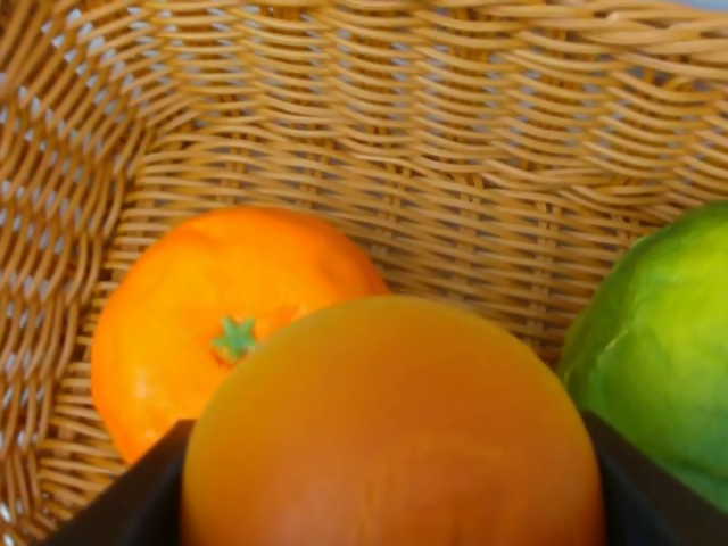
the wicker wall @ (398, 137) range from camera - 22 centimeters
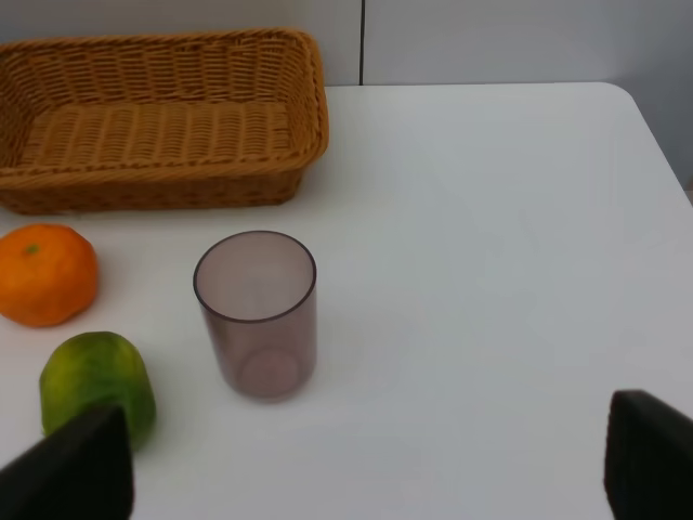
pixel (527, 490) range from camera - 38 centimeters
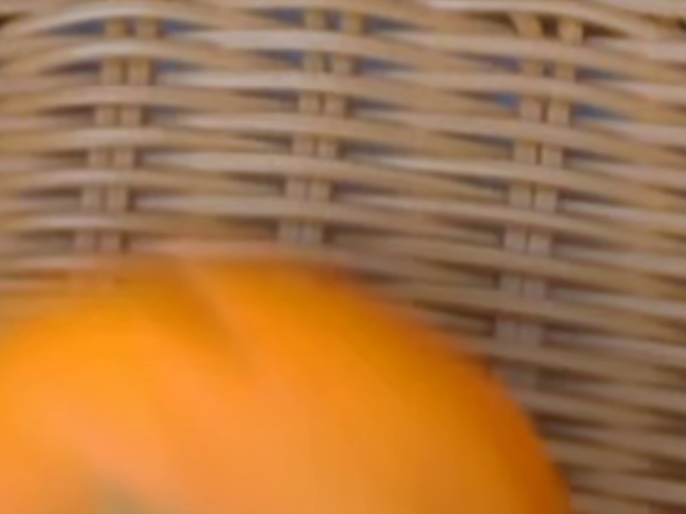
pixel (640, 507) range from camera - 19 centimeters
